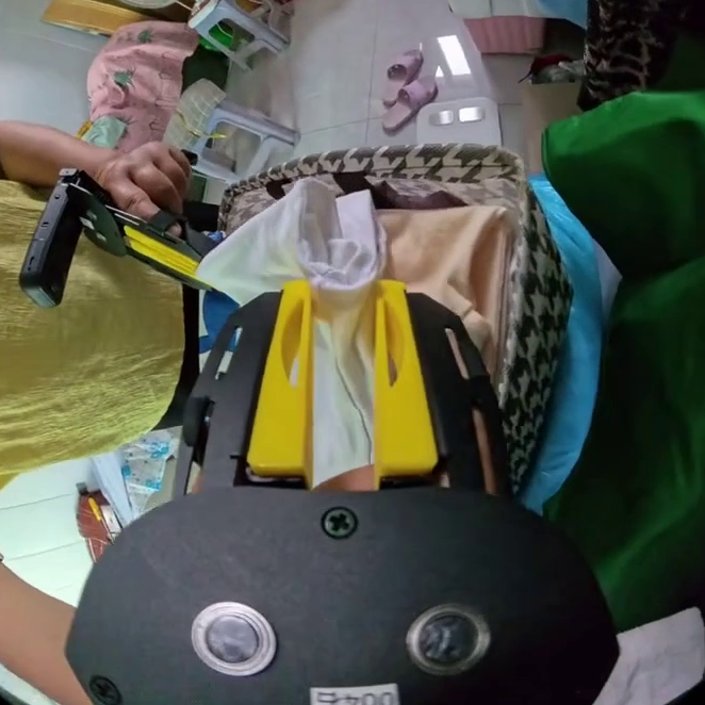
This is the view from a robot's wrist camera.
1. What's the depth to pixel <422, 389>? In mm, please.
79 millimetres
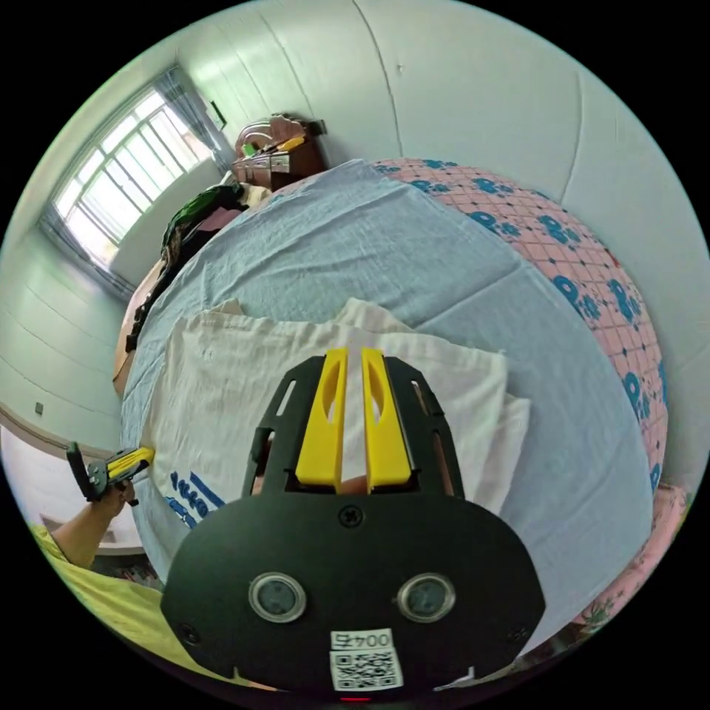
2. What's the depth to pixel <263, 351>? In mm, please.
280 millimetres
